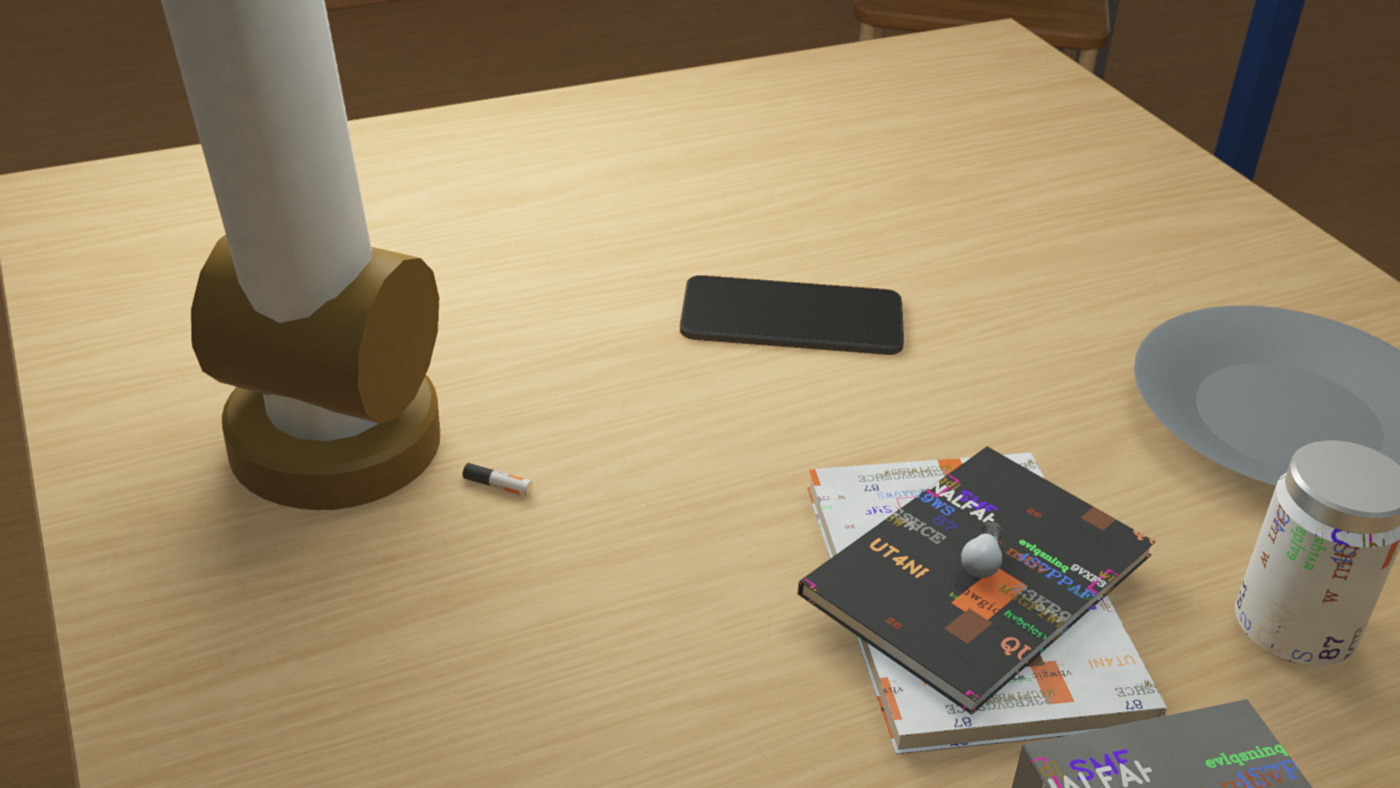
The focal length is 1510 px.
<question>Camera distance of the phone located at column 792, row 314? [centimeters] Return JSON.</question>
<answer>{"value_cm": 108.9}</answer>
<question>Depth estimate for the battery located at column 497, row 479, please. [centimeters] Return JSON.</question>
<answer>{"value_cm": 92.8}</answer>
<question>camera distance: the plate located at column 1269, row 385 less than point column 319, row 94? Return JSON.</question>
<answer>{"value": false}</answer>
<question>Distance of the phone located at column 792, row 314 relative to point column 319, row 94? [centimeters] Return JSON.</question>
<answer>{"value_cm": 42.2}</answer>
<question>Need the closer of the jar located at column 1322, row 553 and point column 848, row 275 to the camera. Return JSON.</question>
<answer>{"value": "jar located at column 1322, row 553"}</answer>
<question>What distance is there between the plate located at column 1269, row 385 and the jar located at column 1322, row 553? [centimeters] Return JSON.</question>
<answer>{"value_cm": 28.3}</answer>
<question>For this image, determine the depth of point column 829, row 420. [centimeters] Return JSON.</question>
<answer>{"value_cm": 100.4}</answer>
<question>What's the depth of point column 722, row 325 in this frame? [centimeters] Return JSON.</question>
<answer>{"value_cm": 107.4}</answer>
